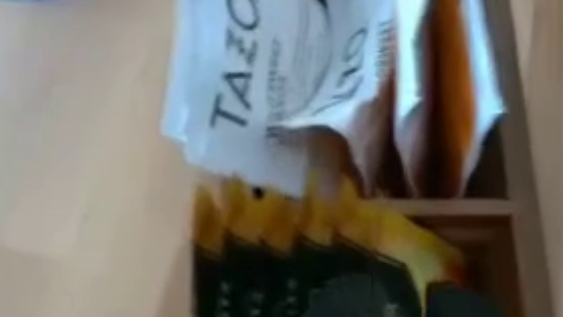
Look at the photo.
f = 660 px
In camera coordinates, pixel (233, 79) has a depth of 145 mm.
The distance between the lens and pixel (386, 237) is 139 mm.
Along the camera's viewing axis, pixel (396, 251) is 140 mm out.
